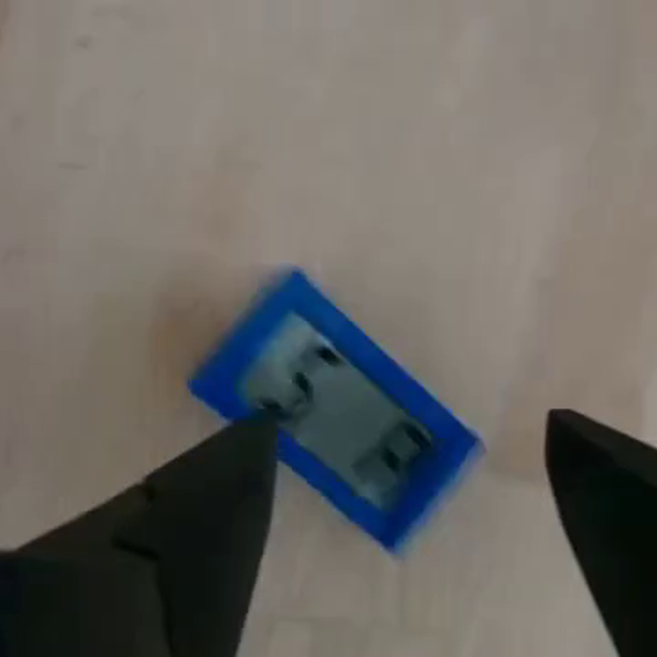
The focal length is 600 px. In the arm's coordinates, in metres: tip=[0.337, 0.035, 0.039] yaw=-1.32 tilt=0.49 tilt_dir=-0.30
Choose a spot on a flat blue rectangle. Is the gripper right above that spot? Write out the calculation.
Flat blue rectangle: pixel (334, 409)
Spot straight below the gripper: (364, 419)
Offset right in the image ~ -0.008 m
Offset up in the image ~ 0.003 m
Image right, in the arm's axes = (cos(yaw), sin(yaw)) = (cos(-1.32), sin(-1.32)) = (0.248, -0.969)
Image up, in the arm's axes = (-sin(yaw), cos(yaw)) = (0.969, 0.248)
Move = offset right * image right + offset up * image up = -0.008 * (0.248, -0.969) + 0.003 * (0.969, 0.248) = (0.001, 0.008) m
Target = tip + move = (0.337, 0.035) + (0.001, 0.008) = (0.338, 0.043) m
Length of the move = sqrt(0.001**2 + 0.008**2) = 0.008 m
Lined up (within 0.02 m)? 0.008 < 0.02, so yes
